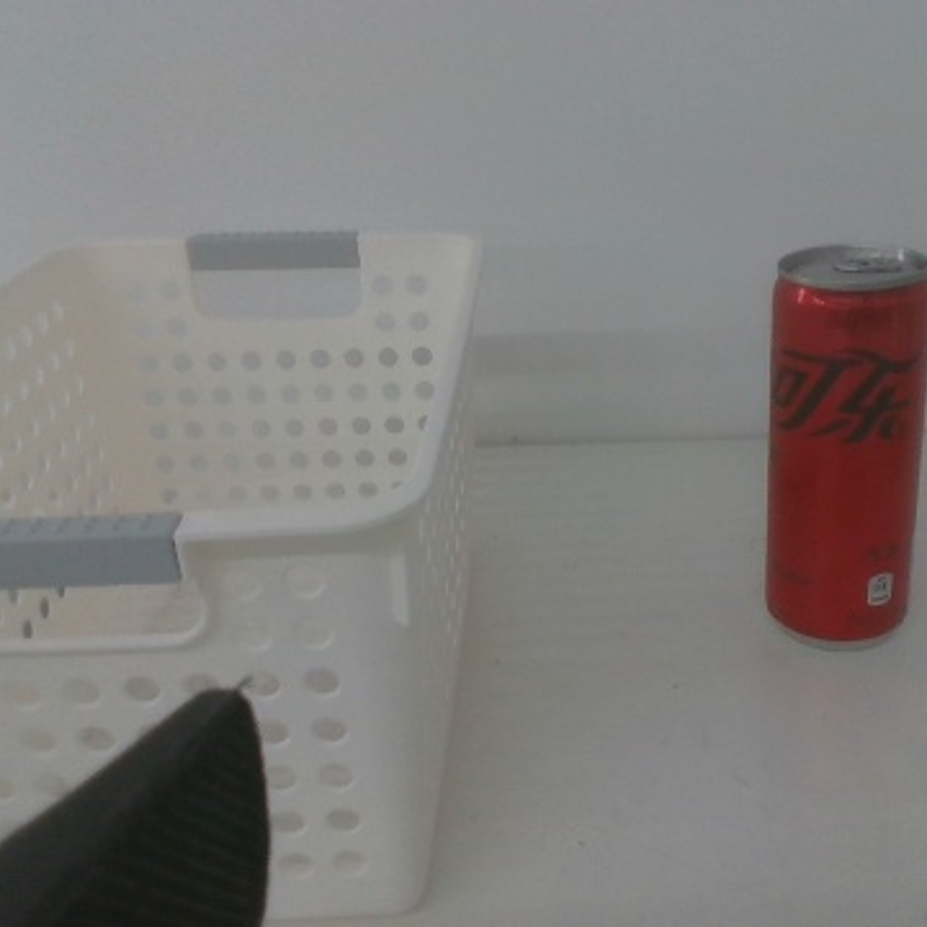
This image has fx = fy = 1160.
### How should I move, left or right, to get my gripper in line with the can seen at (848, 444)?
Right

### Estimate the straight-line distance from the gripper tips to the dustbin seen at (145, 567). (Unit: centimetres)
Approximately 17.8 cm

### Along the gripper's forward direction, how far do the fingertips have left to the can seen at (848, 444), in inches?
Approximately 10.9 in

